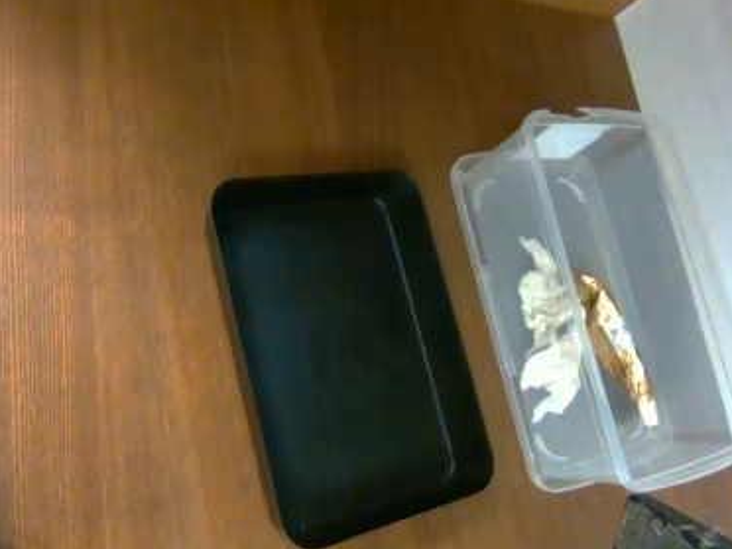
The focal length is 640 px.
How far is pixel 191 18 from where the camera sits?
0.54 m

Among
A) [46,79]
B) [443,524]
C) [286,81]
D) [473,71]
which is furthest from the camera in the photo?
[473,71]

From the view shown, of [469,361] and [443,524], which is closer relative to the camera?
[443,524]

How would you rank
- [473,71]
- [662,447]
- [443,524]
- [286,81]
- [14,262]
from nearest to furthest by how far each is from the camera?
[14,262] → [443,524] → [286,81] → [662,447] → [473,71]

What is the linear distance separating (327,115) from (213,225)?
16.7 cm

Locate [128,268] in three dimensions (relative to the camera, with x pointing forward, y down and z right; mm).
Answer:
(456, -4, -174)

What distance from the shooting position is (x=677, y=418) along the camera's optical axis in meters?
0.65

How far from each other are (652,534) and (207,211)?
1.477 ft

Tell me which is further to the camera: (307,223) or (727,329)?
(727,329)

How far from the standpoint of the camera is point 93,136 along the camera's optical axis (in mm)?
471

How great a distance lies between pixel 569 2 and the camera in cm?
78.9

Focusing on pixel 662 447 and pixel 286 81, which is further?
pixel 662 447

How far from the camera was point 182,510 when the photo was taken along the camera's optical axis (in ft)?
1.40

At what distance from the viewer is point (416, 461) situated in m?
0.53

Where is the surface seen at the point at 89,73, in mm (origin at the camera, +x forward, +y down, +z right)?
(483, -155, -214)

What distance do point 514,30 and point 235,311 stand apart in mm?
477

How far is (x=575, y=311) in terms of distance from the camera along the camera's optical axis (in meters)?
0.55

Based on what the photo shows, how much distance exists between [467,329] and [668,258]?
0.22m

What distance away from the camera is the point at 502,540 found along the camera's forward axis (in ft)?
1.79

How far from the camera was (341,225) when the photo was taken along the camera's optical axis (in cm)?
55.5

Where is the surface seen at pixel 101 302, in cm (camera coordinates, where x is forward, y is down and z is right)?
(44.0, 1.9, -18.8)

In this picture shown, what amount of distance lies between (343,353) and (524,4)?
0.48 m

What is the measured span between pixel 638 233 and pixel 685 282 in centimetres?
6.9
